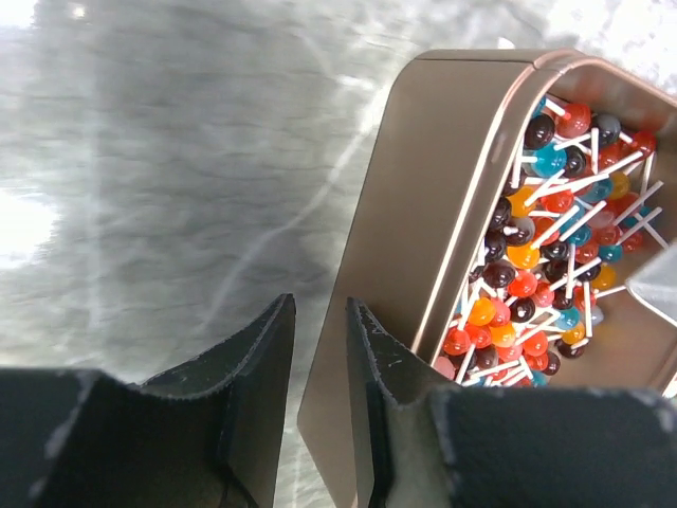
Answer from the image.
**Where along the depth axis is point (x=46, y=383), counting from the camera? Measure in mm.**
Looks like 34 mm.

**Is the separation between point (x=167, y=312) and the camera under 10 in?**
yes

